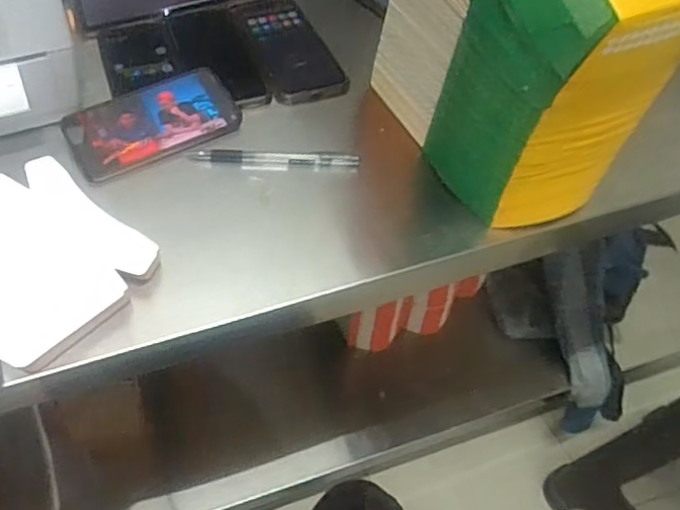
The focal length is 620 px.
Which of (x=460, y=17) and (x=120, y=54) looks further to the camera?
(x=120, y=54)

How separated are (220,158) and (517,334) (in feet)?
2.771

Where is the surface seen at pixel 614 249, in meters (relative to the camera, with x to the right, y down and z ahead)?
(0.493, -0.010, 1.251)

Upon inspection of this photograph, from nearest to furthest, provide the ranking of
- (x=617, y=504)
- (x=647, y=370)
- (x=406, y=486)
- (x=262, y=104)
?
(x=262, y=104) < (x=617, y=504) < (x=406, y=486) < (x=647, y=370)

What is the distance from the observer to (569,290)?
1.212m

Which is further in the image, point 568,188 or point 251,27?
point 251,27

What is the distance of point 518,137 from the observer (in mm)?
484

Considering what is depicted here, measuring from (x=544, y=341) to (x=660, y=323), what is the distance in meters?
0.400

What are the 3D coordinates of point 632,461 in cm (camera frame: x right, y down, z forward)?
(45.7, 33.3, 108.7)

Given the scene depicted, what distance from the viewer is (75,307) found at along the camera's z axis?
43.8cm

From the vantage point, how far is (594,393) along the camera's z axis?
1.196 metres

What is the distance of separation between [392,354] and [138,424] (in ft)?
1.937

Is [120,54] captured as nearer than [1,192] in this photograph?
No

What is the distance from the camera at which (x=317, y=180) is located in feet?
1.902

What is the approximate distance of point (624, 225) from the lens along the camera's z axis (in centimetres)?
120.5

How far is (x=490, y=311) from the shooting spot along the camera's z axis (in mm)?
1269

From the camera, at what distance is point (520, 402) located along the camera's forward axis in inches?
49.60

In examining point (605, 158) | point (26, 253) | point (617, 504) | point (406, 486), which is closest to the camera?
point (26, 253)

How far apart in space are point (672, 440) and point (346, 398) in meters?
0.629

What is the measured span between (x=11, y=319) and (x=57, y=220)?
0.094 metres

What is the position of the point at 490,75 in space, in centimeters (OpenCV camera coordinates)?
(10.6, -13.2, 48.3)

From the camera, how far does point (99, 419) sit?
0.939m

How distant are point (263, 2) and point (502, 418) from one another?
0.858m
